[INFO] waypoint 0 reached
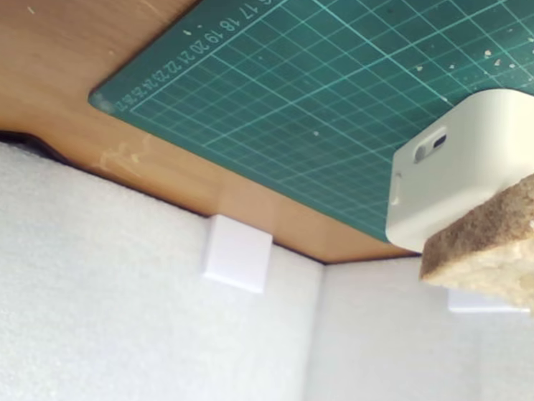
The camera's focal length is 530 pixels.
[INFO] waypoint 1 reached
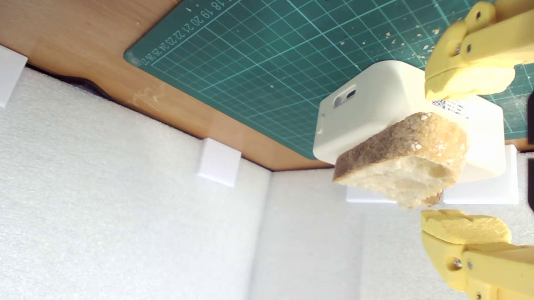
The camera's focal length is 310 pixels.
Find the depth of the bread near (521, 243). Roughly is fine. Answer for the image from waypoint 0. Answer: It's roughly 232 millimetres from the lens.
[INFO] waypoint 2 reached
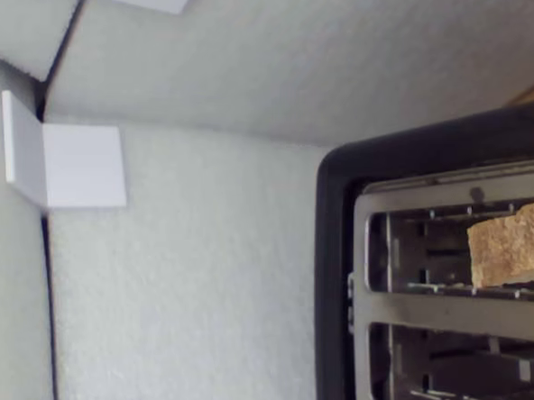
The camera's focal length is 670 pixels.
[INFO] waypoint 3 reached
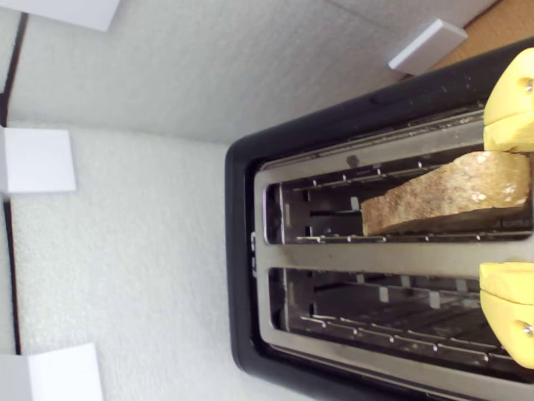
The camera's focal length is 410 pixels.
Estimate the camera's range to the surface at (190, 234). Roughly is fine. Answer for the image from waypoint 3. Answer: Looks like 485 millimetres.
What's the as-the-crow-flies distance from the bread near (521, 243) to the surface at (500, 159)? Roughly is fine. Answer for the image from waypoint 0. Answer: Around 45 millimetres, point to point.
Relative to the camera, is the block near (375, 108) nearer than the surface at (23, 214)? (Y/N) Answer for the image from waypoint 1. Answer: Y.
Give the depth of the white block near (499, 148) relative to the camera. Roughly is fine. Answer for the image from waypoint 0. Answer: Roughly 259 millimetres.
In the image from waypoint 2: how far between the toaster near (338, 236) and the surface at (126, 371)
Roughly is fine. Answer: Estimated: 181 millimetres.
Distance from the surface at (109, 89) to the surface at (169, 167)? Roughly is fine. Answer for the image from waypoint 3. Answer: Roughly 115 millimetres.
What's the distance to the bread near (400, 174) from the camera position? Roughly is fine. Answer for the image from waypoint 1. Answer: Approximately 246 millimetres.
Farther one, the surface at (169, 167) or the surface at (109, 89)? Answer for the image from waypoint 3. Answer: The surface at (169, 167).
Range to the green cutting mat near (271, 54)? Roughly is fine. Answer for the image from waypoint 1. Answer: The green cutting mat near (271, 54) sits about 273 millimetres away.
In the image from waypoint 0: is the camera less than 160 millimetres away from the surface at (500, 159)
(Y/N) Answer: N.
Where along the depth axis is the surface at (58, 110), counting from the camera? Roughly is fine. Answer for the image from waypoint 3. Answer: Roughly 456 millimetres.
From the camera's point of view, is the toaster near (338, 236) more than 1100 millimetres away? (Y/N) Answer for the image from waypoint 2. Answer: N.
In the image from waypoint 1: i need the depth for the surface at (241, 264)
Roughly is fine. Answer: Looks like 548 millimetres.
